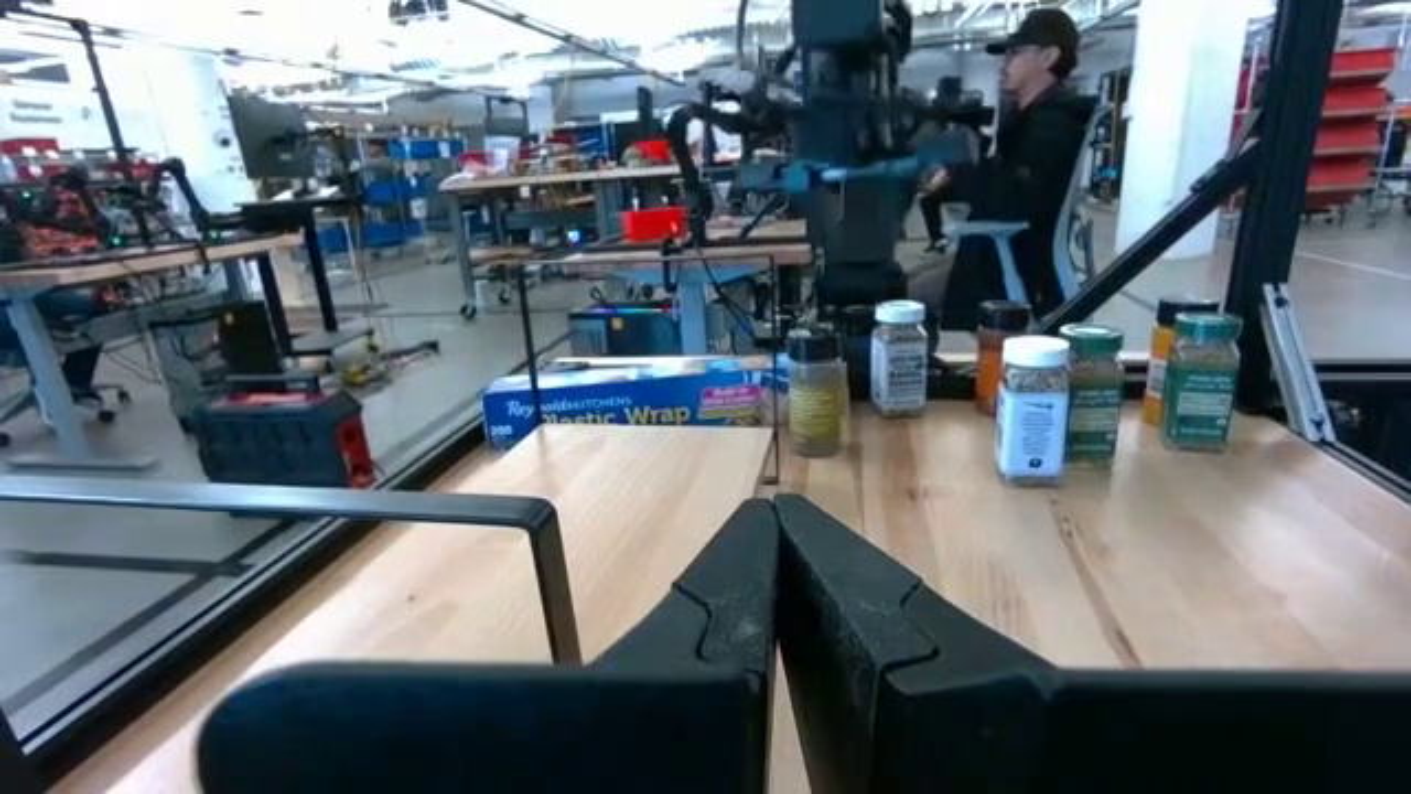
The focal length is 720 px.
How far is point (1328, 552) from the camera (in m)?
0.429
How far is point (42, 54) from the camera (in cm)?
280.1
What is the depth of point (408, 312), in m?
3.979
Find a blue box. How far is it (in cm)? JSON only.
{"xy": [673, 389], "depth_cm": 67.8}
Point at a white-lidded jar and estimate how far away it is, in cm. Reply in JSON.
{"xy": [1030, 415], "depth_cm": 52.0}
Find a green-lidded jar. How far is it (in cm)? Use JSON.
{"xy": [1202, 371], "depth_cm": 56.8}
